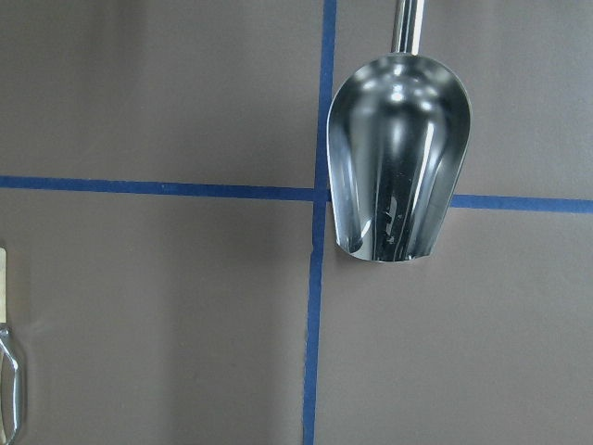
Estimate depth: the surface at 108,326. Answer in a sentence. From the viewpoint of this photo, the surface at 108,326 is 13.9 inches away.
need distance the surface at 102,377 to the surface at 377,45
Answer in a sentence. The direct distance between the surface at 102,377 and the surface at 377,45 works out to 13.7 inches.
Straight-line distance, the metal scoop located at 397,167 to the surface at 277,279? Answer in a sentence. Going straight from the metal scoop located at 397,167 to the surface at 277,279 covers 5.0 inches.
